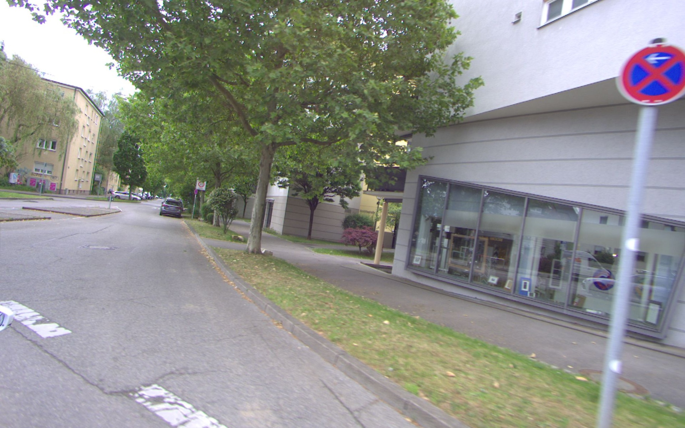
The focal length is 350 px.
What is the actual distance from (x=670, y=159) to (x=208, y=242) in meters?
14.8

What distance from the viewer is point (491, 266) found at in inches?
545

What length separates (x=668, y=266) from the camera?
297 inches

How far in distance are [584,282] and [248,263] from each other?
33.6 ft

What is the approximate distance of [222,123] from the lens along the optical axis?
12464mm

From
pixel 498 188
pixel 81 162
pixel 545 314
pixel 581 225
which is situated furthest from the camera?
pixel 81 162

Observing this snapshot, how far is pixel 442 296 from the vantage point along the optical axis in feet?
32.9

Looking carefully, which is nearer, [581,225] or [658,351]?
[658,351]

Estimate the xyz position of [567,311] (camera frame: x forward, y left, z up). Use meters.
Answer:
(8.55, -5.42, -2.06)

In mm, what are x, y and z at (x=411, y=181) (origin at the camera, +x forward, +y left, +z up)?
(13339, -2563, 1531)

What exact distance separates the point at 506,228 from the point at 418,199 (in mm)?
3396

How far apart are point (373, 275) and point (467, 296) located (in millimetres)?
3189

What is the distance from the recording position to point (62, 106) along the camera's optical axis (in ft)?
141

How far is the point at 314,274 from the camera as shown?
36.7 ft

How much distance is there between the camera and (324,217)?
97.7 ft

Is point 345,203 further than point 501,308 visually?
Yes

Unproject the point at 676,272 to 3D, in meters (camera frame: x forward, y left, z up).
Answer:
(7.41, -6.99, -0.99)

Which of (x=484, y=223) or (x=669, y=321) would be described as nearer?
(x=669, y=321)

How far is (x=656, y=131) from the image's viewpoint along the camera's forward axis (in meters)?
2.45

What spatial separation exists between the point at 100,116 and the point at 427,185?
6374 cm

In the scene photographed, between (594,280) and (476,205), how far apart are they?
4.17 meters

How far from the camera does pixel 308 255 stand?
1690cm

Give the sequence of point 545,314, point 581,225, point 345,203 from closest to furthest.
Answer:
1. point 581,225
2. point 545,314
3. point 345,203
